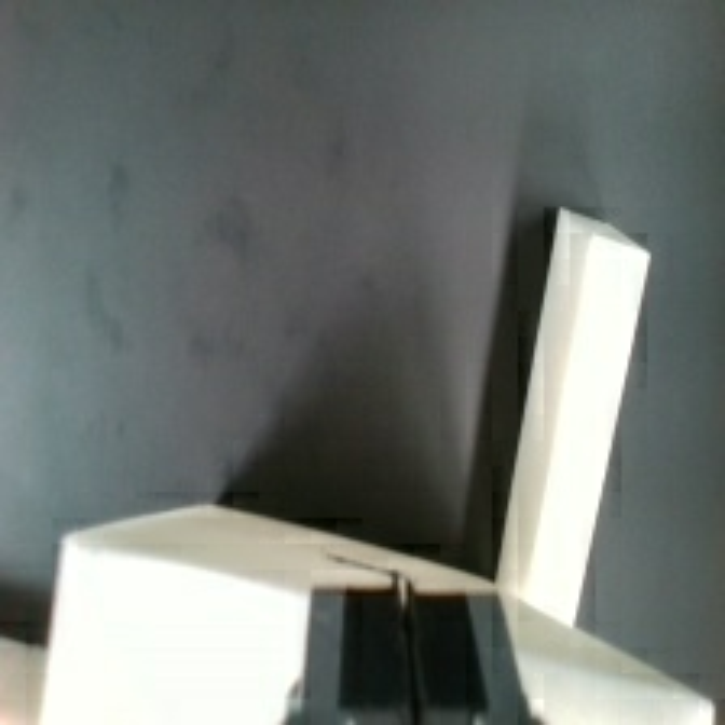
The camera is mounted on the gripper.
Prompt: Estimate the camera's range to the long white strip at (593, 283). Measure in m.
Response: 0.176 metres

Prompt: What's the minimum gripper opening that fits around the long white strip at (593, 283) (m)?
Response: 0.033 metres

